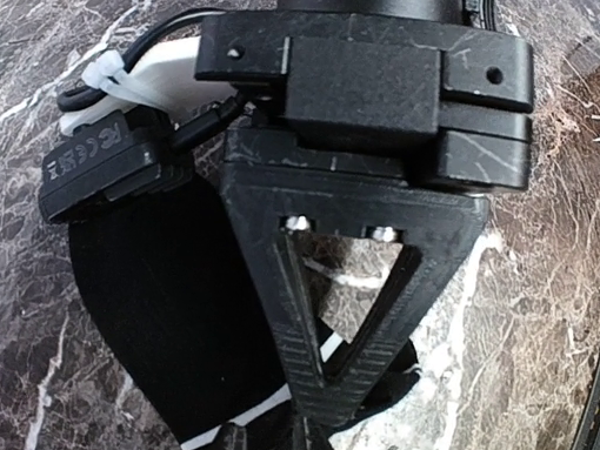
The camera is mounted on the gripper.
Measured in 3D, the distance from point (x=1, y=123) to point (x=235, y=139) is 6.5 inches.
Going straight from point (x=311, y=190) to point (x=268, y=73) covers 1.3 inches.
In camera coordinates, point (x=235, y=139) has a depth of 3.7 inches.
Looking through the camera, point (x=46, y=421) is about 5.0 inches away.
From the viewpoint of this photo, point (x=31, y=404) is 5.1 inches away.
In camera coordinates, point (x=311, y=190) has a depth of 3.7 inches.
